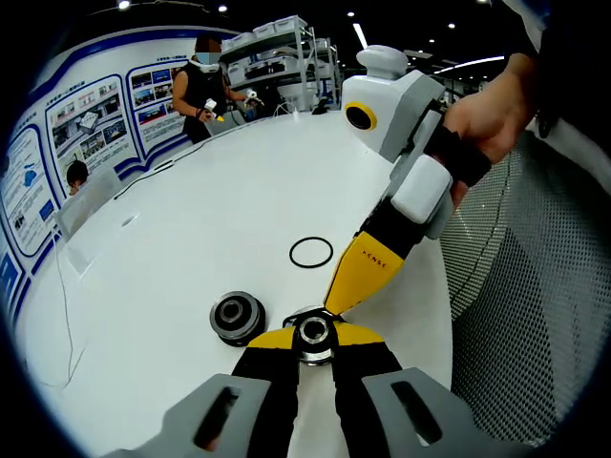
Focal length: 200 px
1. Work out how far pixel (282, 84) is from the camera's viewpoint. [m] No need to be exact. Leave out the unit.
2.55
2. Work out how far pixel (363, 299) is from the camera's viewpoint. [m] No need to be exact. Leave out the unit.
0.10
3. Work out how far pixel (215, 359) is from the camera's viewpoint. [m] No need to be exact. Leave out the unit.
0.12
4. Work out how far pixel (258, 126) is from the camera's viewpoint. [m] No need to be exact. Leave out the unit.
1.08
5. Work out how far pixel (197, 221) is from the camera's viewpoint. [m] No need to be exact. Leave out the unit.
0.28
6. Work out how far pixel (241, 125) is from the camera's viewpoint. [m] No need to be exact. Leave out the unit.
1.35
